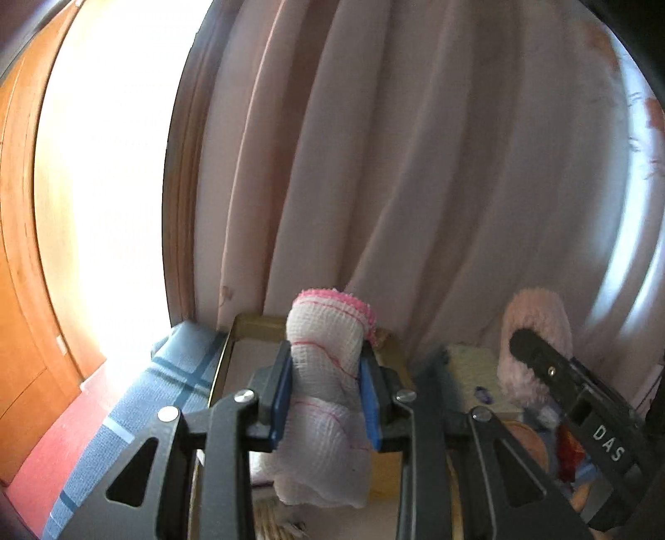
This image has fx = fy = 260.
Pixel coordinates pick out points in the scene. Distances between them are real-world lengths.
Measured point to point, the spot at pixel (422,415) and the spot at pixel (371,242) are 7.1 in apart.
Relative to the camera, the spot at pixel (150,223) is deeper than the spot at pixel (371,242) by 3.2 in.
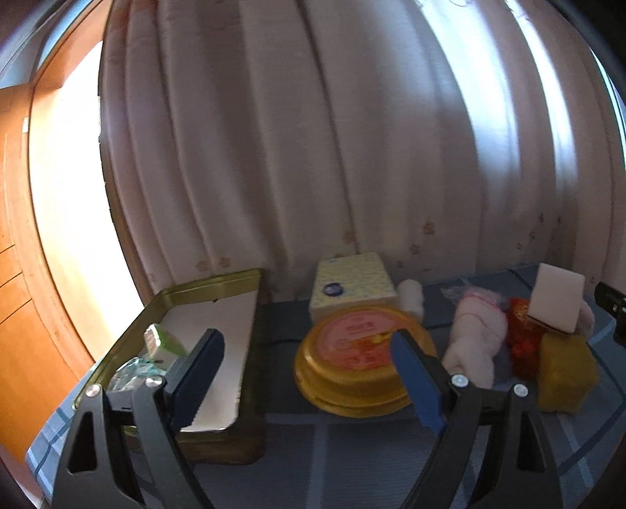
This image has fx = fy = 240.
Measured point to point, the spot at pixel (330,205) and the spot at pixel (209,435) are 11.5 in apart.
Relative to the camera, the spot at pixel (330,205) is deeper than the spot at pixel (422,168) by 2.1 in.
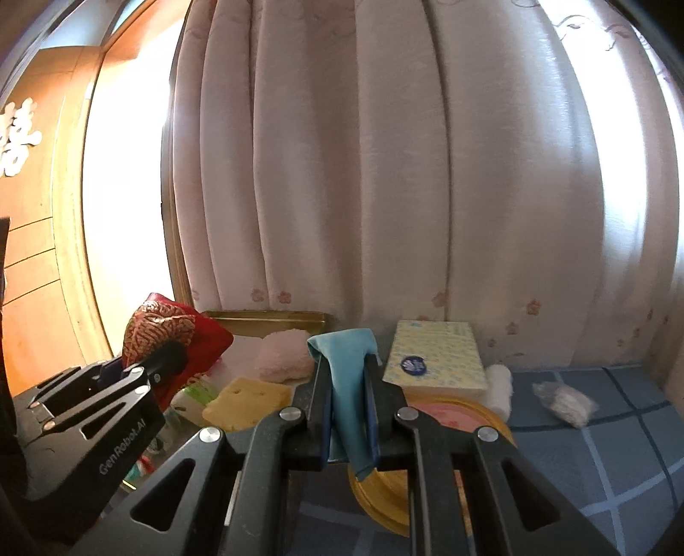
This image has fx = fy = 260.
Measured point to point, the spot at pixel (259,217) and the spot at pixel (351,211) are 4.1 in apart.
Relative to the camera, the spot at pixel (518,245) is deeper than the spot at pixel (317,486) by 3.1 in.
